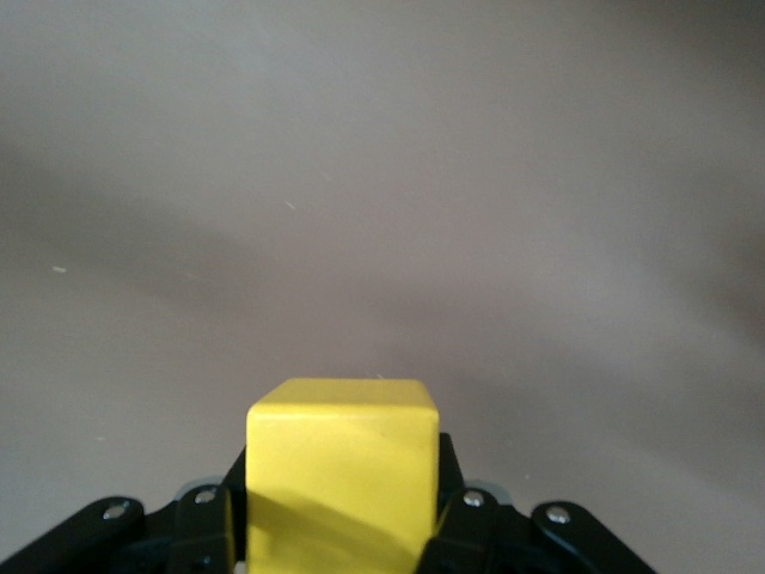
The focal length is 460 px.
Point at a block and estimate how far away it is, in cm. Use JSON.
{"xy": [343, 449], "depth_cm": 12.0}
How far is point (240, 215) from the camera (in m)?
0.340
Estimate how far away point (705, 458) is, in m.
0.371
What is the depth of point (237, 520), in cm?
12.1
